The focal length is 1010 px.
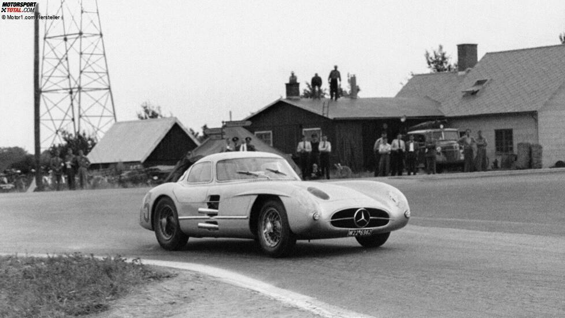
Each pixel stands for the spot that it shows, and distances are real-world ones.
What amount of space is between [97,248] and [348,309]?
672 cm

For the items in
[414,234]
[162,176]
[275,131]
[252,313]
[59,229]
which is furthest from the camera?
[275,131]

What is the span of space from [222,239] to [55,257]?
148 inches

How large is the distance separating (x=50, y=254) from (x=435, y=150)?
1109 inches

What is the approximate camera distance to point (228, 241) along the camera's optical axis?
14.8 meters

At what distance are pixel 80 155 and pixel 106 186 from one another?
220 centimetres

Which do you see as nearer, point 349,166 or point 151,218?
point 151,218

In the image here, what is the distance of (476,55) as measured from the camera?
61.7 m

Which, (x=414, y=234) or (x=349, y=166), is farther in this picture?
(x=349, y=166)

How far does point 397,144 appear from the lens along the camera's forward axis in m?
35.6

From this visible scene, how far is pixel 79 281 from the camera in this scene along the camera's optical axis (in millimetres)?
9438

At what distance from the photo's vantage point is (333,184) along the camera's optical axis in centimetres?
1280

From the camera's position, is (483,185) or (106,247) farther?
(483,185)

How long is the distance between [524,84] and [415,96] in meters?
10.5

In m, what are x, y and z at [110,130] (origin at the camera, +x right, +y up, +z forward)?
(-10.59, 1.76, 62.28)

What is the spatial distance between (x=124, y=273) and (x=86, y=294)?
864 mm

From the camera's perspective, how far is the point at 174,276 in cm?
990

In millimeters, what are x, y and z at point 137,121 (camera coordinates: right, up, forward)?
(-8946, 2330, 62250)

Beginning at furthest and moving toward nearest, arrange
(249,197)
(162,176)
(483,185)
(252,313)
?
(162,176) → (483,185) → (249,197) → (252,313)

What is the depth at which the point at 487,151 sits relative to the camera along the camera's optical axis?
50.2 meters

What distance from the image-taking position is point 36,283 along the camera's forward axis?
9602mm

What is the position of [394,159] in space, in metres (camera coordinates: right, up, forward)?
(4.00, -0.01, 36.03)

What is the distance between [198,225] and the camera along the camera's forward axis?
43.1 feet
